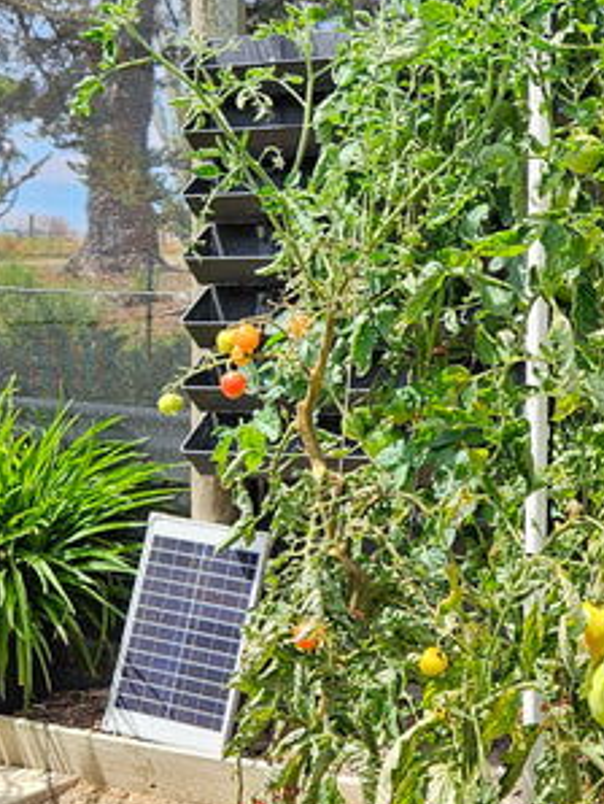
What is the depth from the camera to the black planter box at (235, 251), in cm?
408.6
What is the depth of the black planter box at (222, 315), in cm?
415.6
